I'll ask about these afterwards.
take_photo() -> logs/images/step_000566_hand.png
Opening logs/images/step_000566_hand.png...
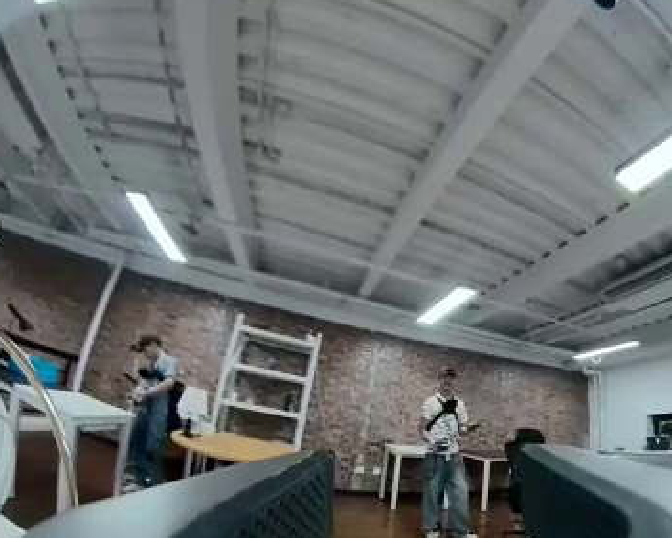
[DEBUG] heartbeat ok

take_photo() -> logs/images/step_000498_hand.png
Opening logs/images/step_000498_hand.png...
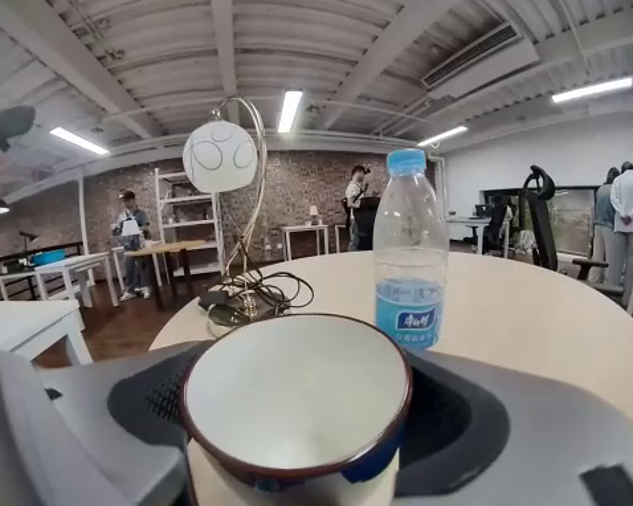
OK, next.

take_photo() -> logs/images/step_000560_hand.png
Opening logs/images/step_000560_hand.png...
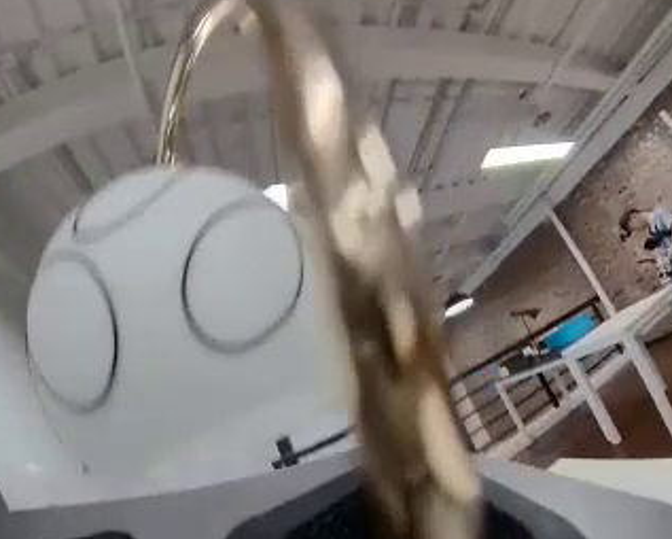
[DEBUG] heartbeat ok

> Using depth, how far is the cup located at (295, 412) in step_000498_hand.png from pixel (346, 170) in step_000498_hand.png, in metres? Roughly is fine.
They're about 4.9 metres apart.
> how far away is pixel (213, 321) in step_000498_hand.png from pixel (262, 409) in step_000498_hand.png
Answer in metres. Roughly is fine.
Estimated: 0.3 metres.
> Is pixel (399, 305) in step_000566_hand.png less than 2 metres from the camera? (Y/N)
N
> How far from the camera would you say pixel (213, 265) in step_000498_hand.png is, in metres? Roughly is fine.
Roughly 3.5 metres from the viewpoint.
